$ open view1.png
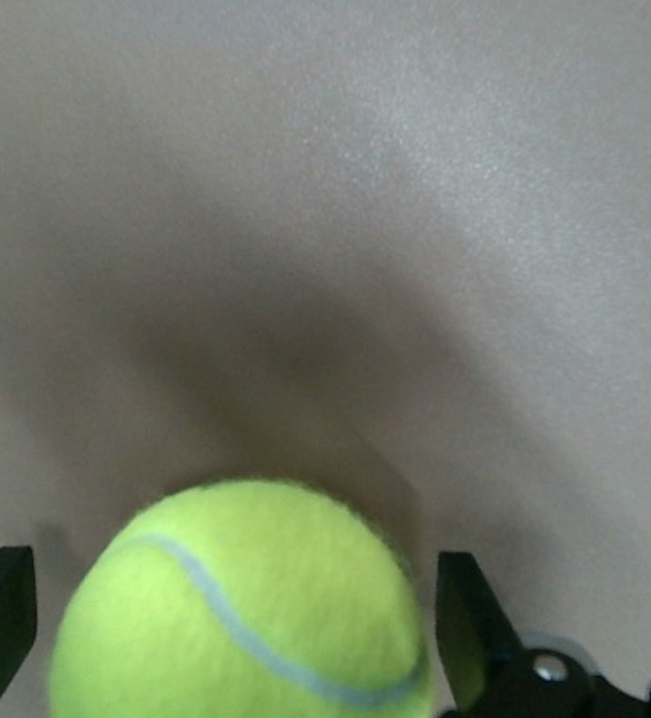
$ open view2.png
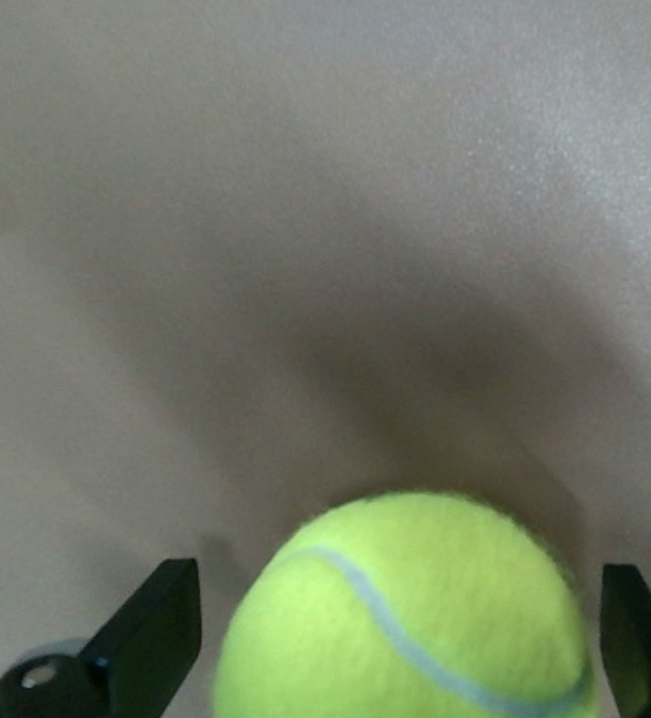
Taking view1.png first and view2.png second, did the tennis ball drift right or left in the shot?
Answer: right
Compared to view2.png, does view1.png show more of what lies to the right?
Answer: yes
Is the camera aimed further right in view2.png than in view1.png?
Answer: no
